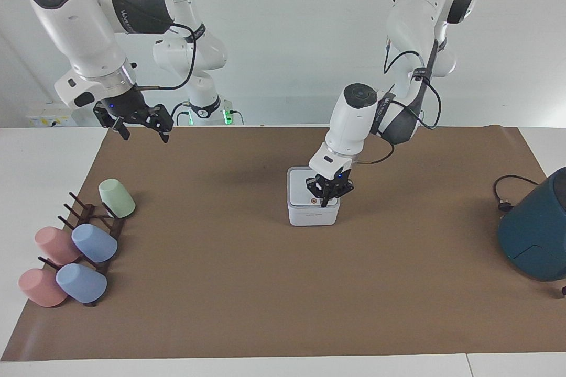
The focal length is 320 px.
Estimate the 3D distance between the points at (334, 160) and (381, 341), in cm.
47.3
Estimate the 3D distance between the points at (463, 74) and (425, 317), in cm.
150.4
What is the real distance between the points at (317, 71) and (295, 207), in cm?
111.7
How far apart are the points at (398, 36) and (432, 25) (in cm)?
7.5
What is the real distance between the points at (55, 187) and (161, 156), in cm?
33.9
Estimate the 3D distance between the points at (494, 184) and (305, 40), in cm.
110.6
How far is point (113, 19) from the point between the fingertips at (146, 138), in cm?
27.0
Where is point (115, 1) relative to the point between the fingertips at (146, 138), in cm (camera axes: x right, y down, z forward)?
6.0, -18.7, -22.4
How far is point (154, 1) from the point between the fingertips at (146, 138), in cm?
31.2
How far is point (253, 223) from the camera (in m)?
0.999
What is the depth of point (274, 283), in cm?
88.7
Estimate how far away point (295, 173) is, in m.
0.961
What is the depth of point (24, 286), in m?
0.747
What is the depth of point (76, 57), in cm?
50.9
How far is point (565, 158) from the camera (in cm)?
118.7
